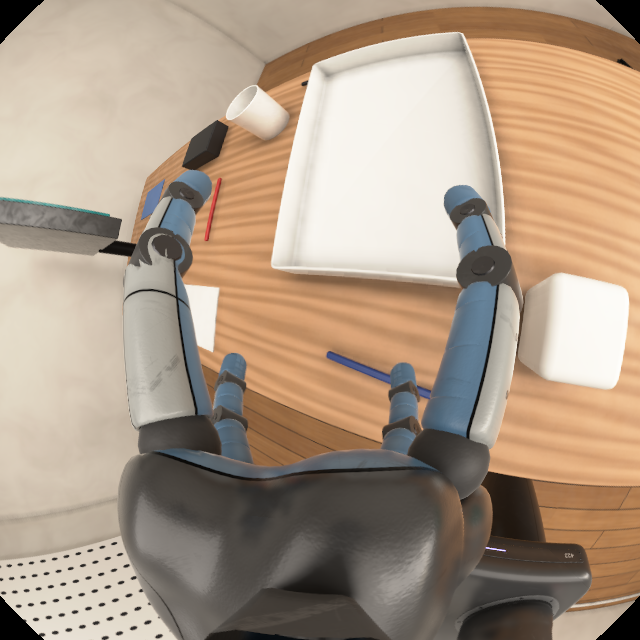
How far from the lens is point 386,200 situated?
1.092 feet

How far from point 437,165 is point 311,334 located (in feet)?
1.064

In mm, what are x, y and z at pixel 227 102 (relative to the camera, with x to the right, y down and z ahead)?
(-822, -1934, 1572)

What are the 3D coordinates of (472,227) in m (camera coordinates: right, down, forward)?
(0.050, -0.031, 0.070)

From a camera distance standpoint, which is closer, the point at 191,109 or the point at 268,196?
the point at 268,196

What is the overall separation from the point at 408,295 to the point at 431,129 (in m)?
0.267

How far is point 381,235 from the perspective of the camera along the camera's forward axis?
0.338 meters

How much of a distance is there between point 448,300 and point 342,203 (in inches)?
8.60

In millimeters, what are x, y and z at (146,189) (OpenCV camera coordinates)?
(-915, -688, 1000)

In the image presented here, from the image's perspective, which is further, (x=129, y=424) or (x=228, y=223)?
(x=129, y=424)

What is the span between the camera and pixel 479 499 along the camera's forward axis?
4.1 centimetres

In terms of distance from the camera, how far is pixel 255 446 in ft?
5.069

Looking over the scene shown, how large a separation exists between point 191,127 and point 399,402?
226.4cm

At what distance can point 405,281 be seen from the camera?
0.316 meters

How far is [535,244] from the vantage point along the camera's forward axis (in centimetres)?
22.7

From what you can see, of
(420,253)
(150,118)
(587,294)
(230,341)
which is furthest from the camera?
(150,118)

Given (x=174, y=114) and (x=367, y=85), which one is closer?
(x=367, y=85)

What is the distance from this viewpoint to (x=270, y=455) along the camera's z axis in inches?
57.85

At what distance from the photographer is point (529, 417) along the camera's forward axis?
0.226 meters

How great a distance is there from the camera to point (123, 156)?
107.4cm

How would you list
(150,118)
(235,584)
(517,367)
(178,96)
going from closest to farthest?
(235,584), (517,367), (150,118), (178,96)

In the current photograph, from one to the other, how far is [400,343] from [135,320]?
1.049 feet

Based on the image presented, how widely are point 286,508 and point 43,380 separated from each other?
1916mm
